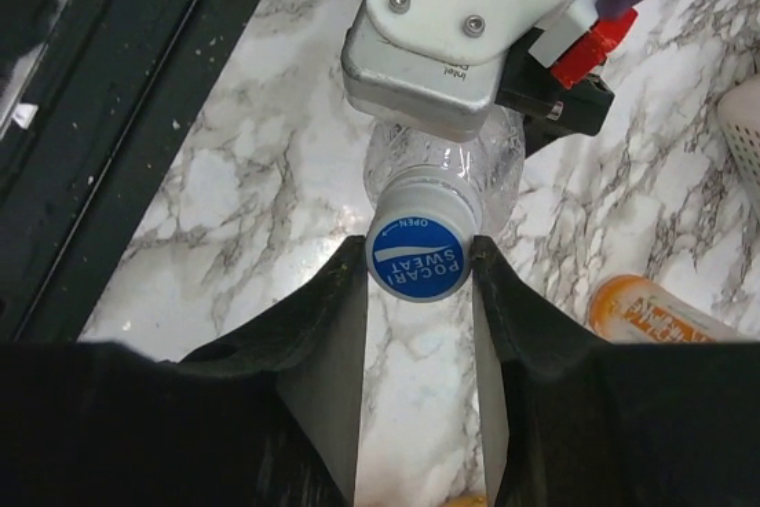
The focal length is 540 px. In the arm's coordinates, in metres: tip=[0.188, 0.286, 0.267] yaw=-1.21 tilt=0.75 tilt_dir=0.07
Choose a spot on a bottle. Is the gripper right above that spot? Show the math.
Bottle: pixel (438, 190)
Where the gripper would land: (422, 250)
Offset right in the picture: about 0.005 m
Offset up in the picture: about 0.016 m
Picture right, in the arm's axes = (cos(yaw), sin(yaw)) = (cos(-1.21), sin(-1.21)) = (0.353, -0.936)
Picture up, in the arm's axes = (-sin(yaw), cos(yaw)) = (0.936, 0.353)
Move = offset right * picture right + offset up * picture up = 0.005 * (0.353, -0.936) + 0.016 * (0.936, 0.353) = (0.017, 0.001) m
Goal = tip + move = (0.188, 0.286) + (0.017, 0.001) = (0.205, 0.287) m
Length of the move = sqrt(0.017^2 + 0.001^2) = 0.017 m
Lined up (within 0.02 m)? 0.017 < 0.02, so yes
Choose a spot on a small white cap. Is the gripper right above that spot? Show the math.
Small white cap: pixel (427, 221)
Where the gripper would land: (422, 250)
Offset right in the picture: about 0.000 m
Offset up in the picture: about 0.011 m
Picture right, in the arm's axes = (cos(yaw), sin(yaw)) = (cos(-1.21), sin(-1.21)) = (0.353, -0.936)
Picture up, in the arm's axes = (-sin(yaw), cos(yaw)) = (0.936, 0.353)
Move = offset right * picture right + offset up * picture up = 0.000 * (0.353, -0.936) + 0.011 * (0.936, 0.353) = (0.010, 0.004) m
Goal = tip + move = (0.188, 0.286) + (0.010, 0.004) = (0.198, 0.290) m
Length of the move = sqrt(0.010^2 + 0.004^2) = 0.011 m
Lined up (within 0.02 m)? 0.011 < 0.02, so yes
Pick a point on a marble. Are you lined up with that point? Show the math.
Marble: pixel (262, 193)
Where the gripper would land: (422, 250)
Offset right in the picture: about -0.058 m
Offset up in the picture: about -0.025 m (as if seen from straight overhead; perspective puts the point's pixel above the landing spot)
Picture right, in the arm's axes = (cos(yaw), sin(yaw)) = (cos(-1.21), sin(-1.21)) = (0.353, -0.936)
Picture up, in the arm's axes = (-sin(yaw), cos(yaw)) = (0.936, 0.353)
Move = offset right * picture right + offset up * picture up = -0.058 * (0.353, -0.936) + (-0.025) * (0.936, 0.353) = (-0.044, 0.045) m
Goal = tip + move = (0.188, 0.286) + (-0.044, 0.045) = (0.144, 0.331) m
Length of the move = sqrt((-0.044)^2 + 0.045^2) = 0.063 m
Lined up (within 0.02 m)? 0.063 >= 0.02, so no
